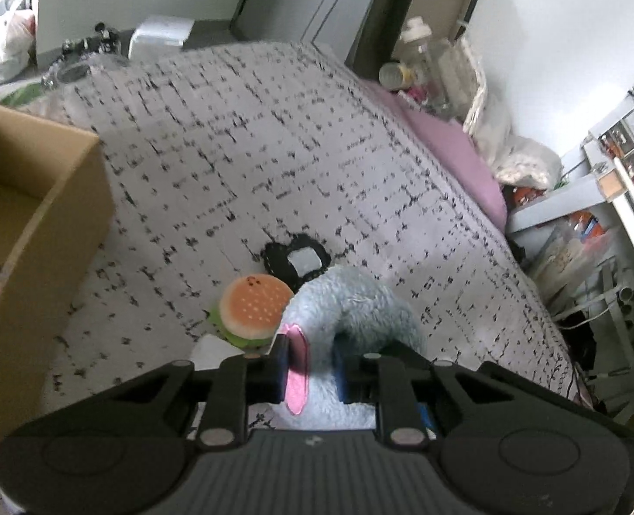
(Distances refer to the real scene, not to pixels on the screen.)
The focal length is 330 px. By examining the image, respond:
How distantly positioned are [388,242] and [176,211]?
0.22 m

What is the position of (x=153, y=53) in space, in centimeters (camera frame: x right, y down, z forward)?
(-57.7, -73.4, 88.3)

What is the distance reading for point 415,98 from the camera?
62.7 centimetres

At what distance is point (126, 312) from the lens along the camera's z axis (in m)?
0.21

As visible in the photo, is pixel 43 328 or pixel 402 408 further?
pixel 43 328

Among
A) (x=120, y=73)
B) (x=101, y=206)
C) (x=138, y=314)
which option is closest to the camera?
(x=101, y=206)

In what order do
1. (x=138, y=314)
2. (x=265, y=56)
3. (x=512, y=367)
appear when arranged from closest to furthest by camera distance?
(x=138, y=314)
(x=512, y=367)
(x=265, y=56)

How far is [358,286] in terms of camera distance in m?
0.16

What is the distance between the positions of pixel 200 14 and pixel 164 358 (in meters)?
1.52

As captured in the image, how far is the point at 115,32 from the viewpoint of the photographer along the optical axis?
82.6 centimetres

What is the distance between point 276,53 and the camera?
43.0cm

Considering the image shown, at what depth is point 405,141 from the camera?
0.44 m

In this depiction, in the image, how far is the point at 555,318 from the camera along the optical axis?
71.5 cm

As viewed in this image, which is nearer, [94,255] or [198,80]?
[94,255]

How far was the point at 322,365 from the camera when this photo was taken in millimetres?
137

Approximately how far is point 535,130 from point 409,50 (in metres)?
0.45

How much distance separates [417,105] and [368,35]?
0.18 meters

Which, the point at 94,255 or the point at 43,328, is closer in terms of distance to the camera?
the point at 43,328

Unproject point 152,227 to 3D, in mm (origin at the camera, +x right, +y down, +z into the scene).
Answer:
(-136, -26, 246)

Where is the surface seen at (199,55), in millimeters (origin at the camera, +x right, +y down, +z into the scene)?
(-158, -276, 358)

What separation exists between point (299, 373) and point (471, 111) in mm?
607

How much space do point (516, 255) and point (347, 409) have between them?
923 mm

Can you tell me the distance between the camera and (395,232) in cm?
35.8
